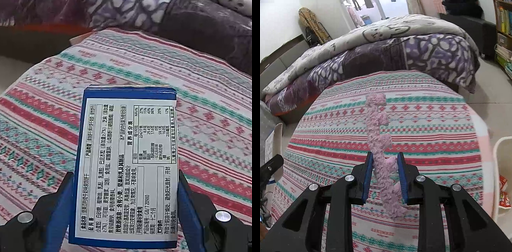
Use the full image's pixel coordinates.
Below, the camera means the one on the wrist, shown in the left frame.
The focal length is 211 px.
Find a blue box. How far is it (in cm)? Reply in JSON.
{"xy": [126, 160], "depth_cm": 11.1}
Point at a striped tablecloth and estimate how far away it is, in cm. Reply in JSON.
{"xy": [214, 144], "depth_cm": 29.2}
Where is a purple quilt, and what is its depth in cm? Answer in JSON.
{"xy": [128, 0], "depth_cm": 46.4}
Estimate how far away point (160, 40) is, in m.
0.458
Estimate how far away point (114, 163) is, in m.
0.111
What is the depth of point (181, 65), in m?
0.397
